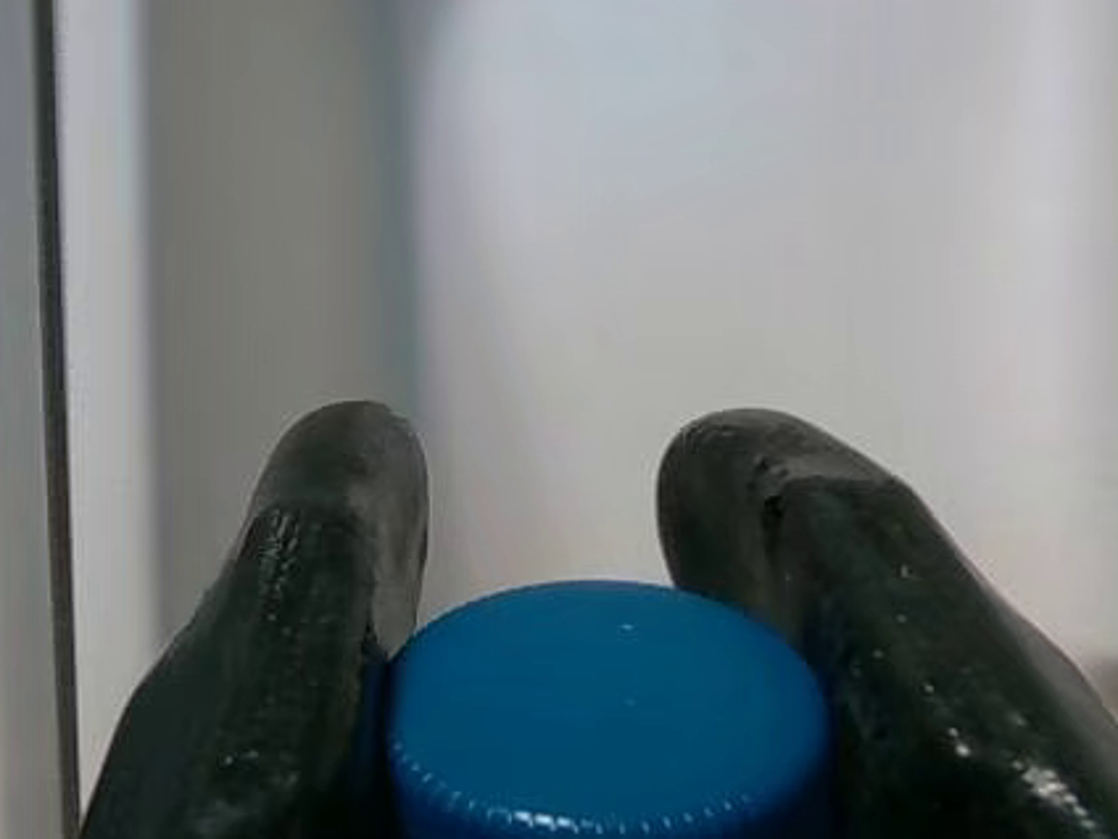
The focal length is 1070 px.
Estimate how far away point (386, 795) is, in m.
0.063
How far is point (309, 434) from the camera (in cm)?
9.4
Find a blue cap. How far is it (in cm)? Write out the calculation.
Location: (610, 790)
Edge pixels: (391, 791), (829, 791)
Apparent size = 829 - 391 = 438 px
Actual size ≈ 2.5 cm
Distance = focal length × actual size / apparent size = 1070 × 2.5 / 438 = 6.1 cm
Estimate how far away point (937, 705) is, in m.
0.059
